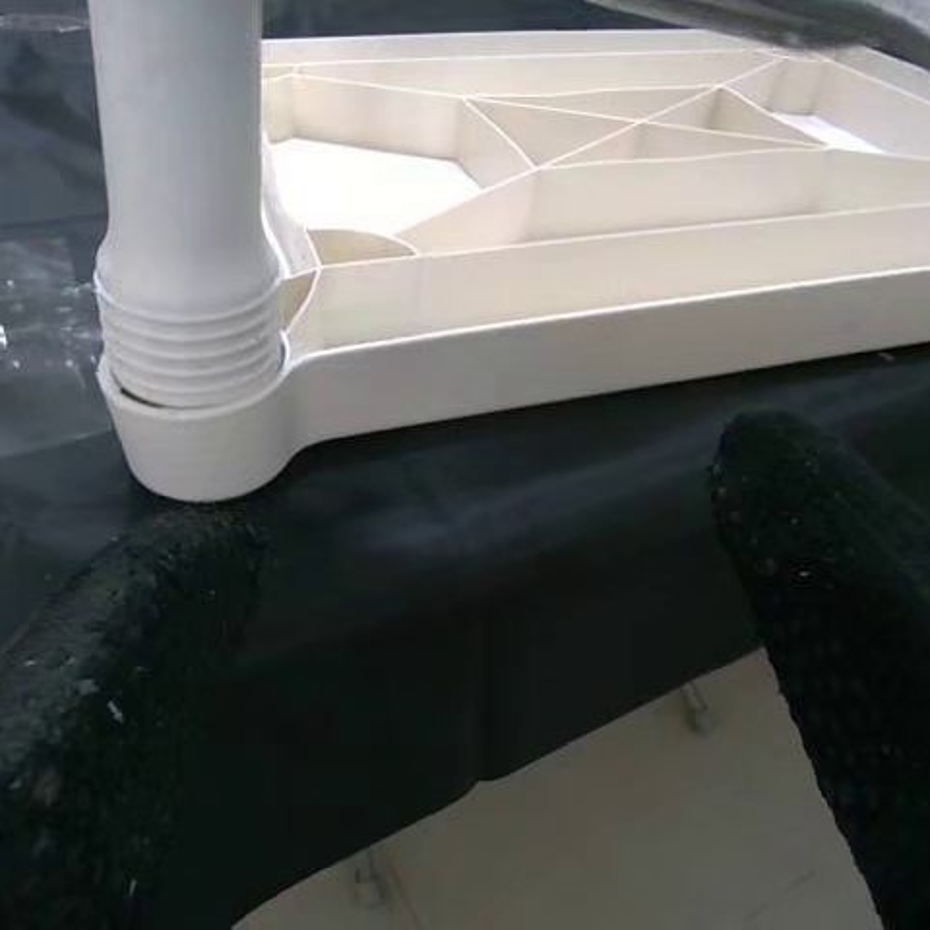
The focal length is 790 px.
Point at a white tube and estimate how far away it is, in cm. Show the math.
Position in the image: (188, 276)
Opposite edges: (109, 205), (260, 198)
Apparent size = √((260 − 109)² + (205 − 198)²) = 151 px
Actual size ≈ 3.5 cm
Distance from the camera = focal length × actual size / apparent size = 790 × 3.5 / 151 = 18.3 cm
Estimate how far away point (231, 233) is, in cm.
18.8
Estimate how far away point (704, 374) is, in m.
0.296
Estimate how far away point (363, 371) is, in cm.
24.5
